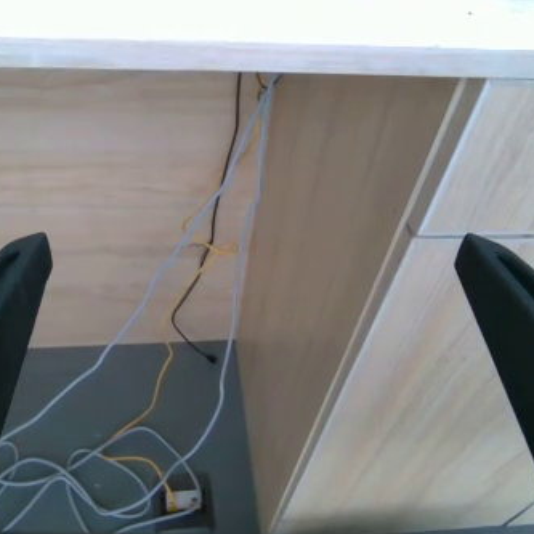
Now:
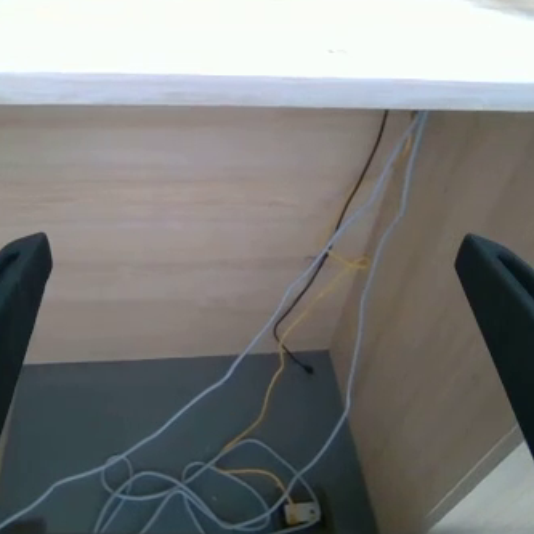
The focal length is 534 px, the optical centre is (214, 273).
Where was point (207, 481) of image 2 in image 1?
[92, 468]
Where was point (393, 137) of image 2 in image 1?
[247, 117]
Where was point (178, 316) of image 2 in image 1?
[73, 303]
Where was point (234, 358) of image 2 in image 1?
[137, 346]
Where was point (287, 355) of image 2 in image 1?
[185, 344]
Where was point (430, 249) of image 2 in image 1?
[278, 234]
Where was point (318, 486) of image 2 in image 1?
[203, 474]
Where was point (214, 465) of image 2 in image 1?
[100, 453]
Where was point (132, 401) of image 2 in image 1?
[28, 387]
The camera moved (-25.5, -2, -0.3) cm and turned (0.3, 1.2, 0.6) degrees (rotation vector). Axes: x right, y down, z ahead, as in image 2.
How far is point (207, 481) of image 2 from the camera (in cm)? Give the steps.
Match in image 1: (92, 468)
Lens distortion: small
Corrected for the turn = (92, 468) rotated by (-0.3, -1.2, -0.6) degrees = (82, 473)
Disparity in x = 82 - 207 = -125 px
Pixels from centre = 82 - 214 = -132 px
Depth = (focal length * move right - pixels from centre * move ahead) / disparity = (534 * (-25.5) - (-132) * (-0.3)) / (-125) = (-13617 - 39.6) / (-125) = -13656.6 / (-125) = 109.3 cm
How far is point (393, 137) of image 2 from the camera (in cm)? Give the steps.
Match in image 1: (247, 117)
Lens distortion: small
Corrected for the turn = (247, 117) rotated by (-0.3, -1.2, -0.6) degrees = (234, 120)
Disparity in x = 234 - 393 = -159 px
Pixels from centre = 234 - 214 = 20 px
Depth = (focal length * move right - pixels from centre * move ahead) / disparity = (534 * (-25.5) - 20 * (-0.3)) / (-159) = (-13617 - (-6)) / (-159) = -13611 / (-159) = 85.6 cm
